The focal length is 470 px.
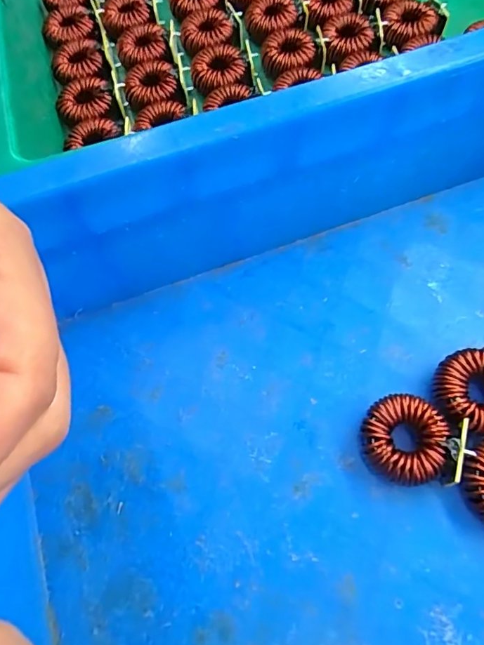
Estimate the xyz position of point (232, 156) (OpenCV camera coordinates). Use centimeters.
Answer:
(-0.3, -6.4, 17.6)

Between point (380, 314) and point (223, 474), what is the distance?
10.9cm

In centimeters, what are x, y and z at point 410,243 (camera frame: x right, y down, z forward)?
(9.1, -4.3, 25.0)

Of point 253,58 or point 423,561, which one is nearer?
point 423,561

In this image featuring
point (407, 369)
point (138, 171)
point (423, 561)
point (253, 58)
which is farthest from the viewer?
point (253, 58)

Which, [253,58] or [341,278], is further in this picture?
[253,58]

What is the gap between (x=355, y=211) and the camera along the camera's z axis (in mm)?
243

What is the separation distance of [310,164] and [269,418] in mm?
115

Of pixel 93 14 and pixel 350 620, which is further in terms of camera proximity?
pixel 93 14

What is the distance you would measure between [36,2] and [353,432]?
370mm

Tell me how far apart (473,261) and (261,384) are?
0.129m

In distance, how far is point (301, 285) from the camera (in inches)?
9.62

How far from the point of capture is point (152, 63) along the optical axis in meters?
0.293

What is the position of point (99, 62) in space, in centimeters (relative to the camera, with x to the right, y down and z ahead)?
(-9.3, -17.0, 29.9)

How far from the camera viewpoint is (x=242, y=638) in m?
0.189

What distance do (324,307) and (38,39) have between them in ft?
0.885

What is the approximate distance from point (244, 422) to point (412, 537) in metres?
0.084

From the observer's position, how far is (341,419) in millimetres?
218

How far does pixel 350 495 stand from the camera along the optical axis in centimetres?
20.6

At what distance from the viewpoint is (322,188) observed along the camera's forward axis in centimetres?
21.4

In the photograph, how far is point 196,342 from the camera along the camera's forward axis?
23.5 centimetres

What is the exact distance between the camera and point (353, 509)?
0.203 meters

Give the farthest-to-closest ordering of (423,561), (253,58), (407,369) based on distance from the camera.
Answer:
(253,58) → (407,369) → (423,561)
